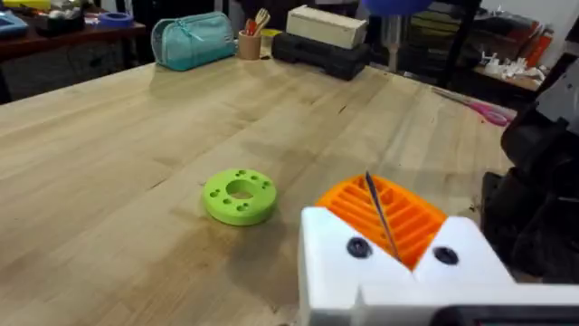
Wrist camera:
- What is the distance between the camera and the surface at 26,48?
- Its depth is about 1.021 metres.
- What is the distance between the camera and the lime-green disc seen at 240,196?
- Its depth is about 0.418 metres.
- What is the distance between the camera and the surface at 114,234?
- Its depth is about 0.349 metres.
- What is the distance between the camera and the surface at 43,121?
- Its depth is about 0.498 metres.
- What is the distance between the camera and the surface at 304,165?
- Its depth is about 0.506 metres.
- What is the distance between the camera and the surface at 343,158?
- Its depth is about 0.537 metres.
